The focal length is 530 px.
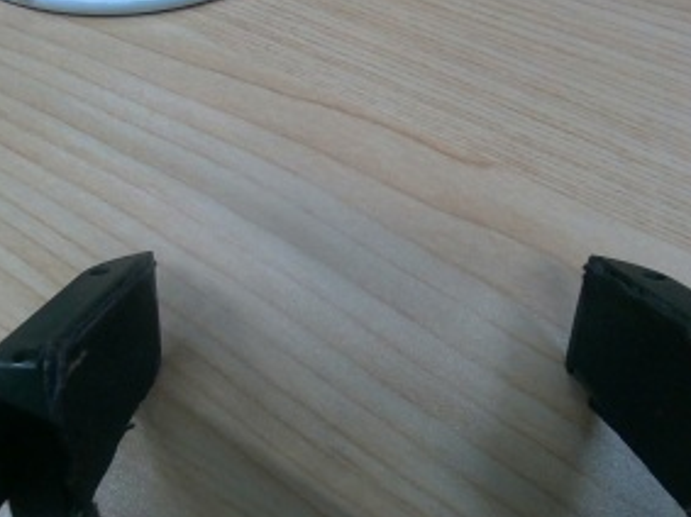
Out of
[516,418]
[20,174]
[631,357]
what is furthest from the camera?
[20,174]

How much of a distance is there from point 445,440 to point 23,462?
72 millimetres

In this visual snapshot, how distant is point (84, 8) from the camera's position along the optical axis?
15.2 centimetres

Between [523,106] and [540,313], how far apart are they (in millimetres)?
59

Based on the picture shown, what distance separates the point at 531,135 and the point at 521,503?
88mm

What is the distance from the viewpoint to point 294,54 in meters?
0.149

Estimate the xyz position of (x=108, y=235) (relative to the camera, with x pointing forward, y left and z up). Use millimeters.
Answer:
(119, 55, 5)

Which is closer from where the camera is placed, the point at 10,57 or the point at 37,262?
the point at 37,262

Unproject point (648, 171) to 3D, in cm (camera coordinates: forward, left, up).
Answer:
(13.5, -7.4, 2.1)

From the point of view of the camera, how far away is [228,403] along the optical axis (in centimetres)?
10.3

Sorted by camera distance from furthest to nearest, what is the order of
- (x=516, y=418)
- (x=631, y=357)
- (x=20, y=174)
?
(x=20, y=174) → (x=516, y=418) → (x=631, y=357)

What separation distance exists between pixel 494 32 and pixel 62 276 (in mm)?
134

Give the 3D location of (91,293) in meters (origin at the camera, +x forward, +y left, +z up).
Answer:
(0.075, 0.037, -0.005)

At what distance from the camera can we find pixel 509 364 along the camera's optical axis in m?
0.111

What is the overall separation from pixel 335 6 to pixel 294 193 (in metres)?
0.070

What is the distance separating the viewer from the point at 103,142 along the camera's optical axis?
0.131 metres

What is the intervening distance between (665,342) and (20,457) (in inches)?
3.40

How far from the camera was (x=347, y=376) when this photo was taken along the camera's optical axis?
0.107 m

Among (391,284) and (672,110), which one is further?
(672,110)

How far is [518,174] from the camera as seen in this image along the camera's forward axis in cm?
13.3

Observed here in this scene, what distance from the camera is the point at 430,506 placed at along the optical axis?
96 millimetres

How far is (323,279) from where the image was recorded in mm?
117

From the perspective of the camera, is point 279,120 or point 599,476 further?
point 279,120
